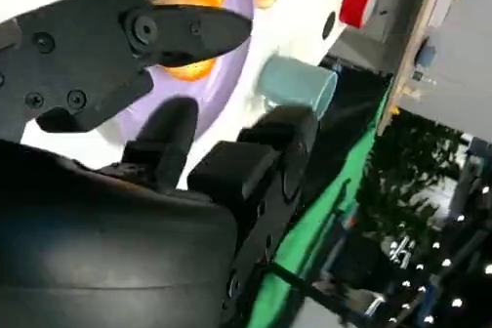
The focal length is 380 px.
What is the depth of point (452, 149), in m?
4.195
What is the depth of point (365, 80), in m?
1.235
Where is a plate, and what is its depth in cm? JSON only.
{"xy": [227, 65], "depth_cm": 42.9}
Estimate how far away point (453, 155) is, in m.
4.205
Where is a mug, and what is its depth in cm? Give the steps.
Pixel: (296, 85)
Endpoints: (260, 75), (331, 99)
Size in the image = sqrt((331 - 260)**2 + (99 - 75)**2) = 75 px
True size ~ 11.6 cm
Distance from the camera = focal length * true size / size in the image = 380 * 11.6 / 75 = 58.8 cm
